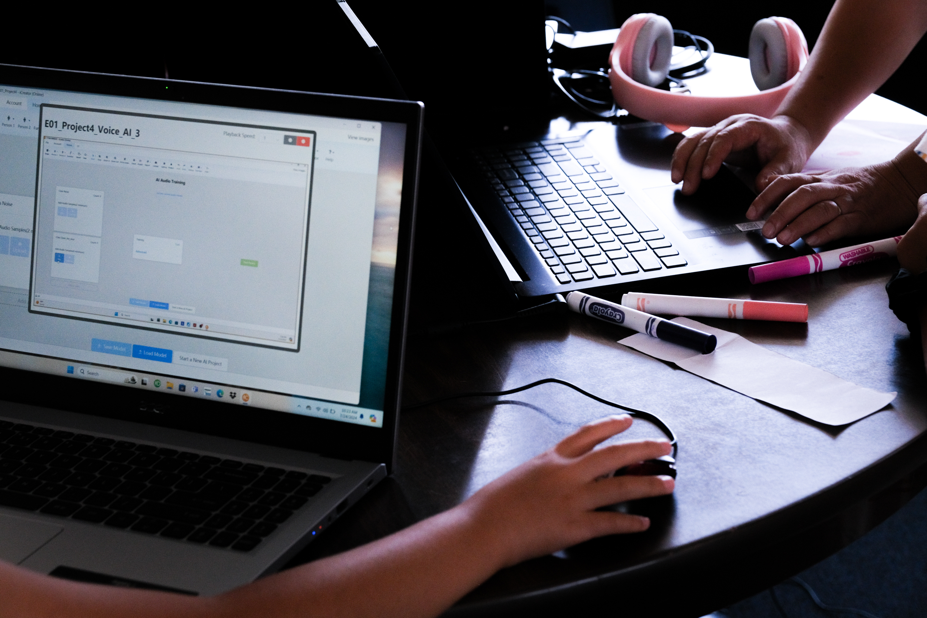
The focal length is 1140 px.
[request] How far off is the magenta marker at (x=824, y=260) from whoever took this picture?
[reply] about 90.9cm
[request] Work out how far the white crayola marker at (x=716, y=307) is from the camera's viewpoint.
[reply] about 86.0cm
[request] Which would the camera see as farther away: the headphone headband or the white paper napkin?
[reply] the headphone headband
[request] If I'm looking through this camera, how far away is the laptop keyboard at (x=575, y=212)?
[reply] about 98.5cm
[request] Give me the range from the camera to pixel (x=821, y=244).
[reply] about 93.8cm
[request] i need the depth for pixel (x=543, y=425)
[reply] about 75.9cm
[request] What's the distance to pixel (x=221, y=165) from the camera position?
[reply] about 73.9cm
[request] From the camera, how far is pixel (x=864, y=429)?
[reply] about 74.2cm
